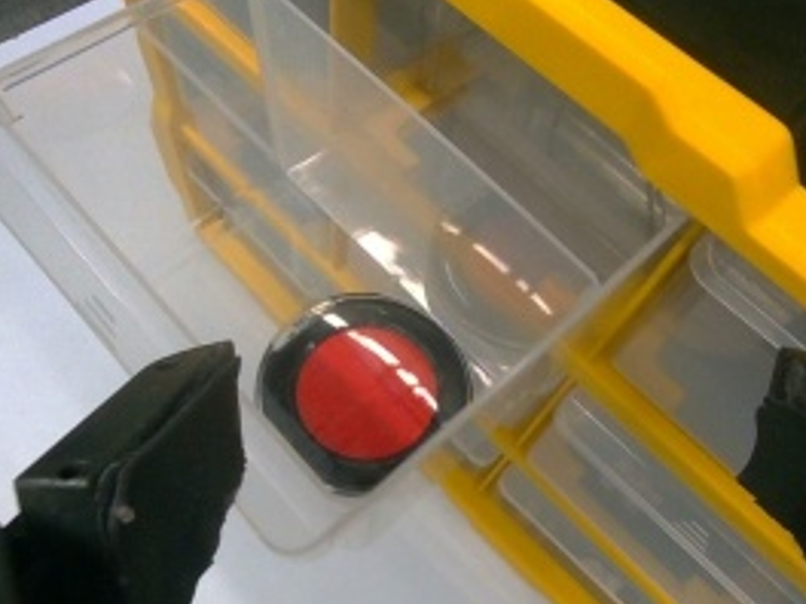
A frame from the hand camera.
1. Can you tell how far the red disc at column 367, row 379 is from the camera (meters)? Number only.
0.19
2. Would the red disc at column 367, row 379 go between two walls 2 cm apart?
no
